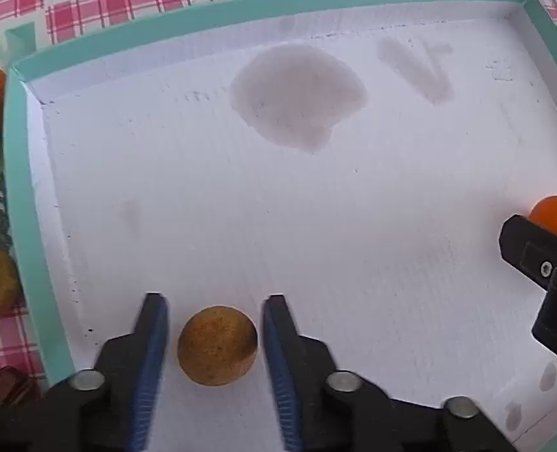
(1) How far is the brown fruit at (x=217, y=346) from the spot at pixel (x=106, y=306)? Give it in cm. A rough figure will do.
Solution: 5 centimetres
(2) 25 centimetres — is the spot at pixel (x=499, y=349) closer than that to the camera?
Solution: yes
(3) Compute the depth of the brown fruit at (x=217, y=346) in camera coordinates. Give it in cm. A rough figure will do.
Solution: 12 centimetres
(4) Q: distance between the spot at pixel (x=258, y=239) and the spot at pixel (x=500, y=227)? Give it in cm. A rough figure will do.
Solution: 12 centimetres
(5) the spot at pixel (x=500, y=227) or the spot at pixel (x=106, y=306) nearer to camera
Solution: the spot at pixel (x=106, y=306)
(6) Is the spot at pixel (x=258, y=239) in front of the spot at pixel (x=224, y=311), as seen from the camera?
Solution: no
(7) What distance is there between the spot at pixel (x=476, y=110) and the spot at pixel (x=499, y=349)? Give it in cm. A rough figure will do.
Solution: 12 centimetres
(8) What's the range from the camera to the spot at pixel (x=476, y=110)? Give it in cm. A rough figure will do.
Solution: 19 centimetres
